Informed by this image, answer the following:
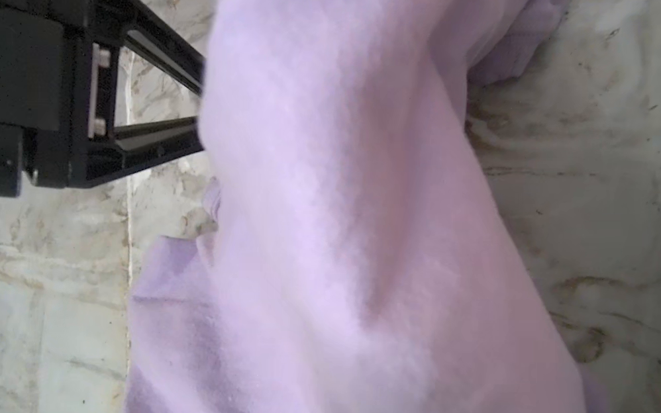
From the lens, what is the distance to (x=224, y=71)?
91 mm

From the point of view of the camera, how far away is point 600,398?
0.470 ft

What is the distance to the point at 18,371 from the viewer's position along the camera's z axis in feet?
1.02

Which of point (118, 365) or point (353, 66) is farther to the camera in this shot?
point (118, 365)

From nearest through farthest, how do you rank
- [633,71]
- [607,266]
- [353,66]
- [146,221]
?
[353,66], [607,266], [633,71], [146,221]

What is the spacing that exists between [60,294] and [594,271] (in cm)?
32.3

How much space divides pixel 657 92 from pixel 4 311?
1.367 ft

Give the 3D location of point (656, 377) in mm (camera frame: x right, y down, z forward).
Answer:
(115, 56, 139)

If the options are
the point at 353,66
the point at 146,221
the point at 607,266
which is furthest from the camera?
the point at 146,221

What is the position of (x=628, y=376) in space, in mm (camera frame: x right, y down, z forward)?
(107, 57, 143)

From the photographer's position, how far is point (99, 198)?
327 mm

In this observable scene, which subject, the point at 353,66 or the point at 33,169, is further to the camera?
the point at 33,169

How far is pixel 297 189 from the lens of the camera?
8.6cm

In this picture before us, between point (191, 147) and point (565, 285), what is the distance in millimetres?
161

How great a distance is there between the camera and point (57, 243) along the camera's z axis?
0.33m

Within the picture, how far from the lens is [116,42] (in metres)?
0.17

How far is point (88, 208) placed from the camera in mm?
330

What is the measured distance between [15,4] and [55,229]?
9.28 inches

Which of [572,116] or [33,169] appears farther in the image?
[572,116]

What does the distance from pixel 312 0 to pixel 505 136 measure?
139mm

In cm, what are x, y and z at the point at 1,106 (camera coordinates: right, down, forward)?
(-9.3, -2.5, 14.4)

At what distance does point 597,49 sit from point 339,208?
16.8 cm

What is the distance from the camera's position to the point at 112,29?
16.6 centimetres
